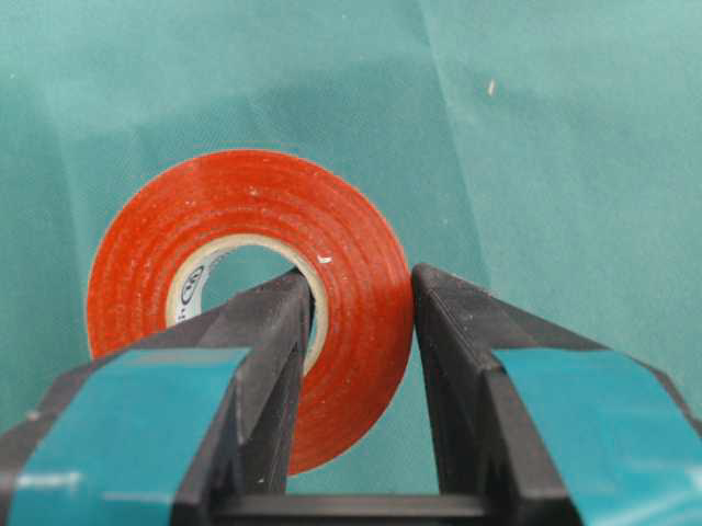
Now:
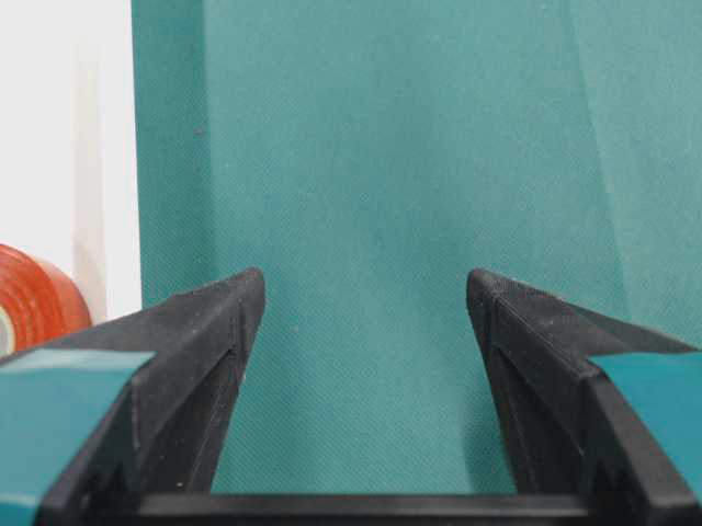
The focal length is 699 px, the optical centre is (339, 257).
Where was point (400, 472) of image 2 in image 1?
out of view
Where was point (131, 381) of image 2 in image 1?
on the gripper
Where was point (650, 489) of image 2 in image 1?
on the gripper
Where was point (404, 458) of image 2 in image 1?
out of view
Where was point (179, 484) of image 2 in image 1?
on the gripper
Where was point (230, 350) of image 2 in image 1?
on the gripper
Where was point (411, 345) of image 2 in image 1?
out of view
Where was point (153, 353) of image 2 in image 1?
on the gripper
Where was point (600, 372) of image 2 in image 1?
on the gripper
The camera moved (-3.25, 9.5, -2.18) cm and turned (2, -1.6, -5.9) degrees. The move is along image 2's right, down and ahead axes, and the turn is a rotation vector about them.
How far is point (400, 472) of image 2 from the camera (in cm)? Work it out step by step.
In image 1: out of view, so can't triangulate
Estimated depth ≈ 23.2 cm
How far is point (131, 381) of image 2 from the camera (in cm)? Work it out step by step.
In image 1: it moves with the camera, so can't triangulate
Estimated depth ≈ 9.7 cm
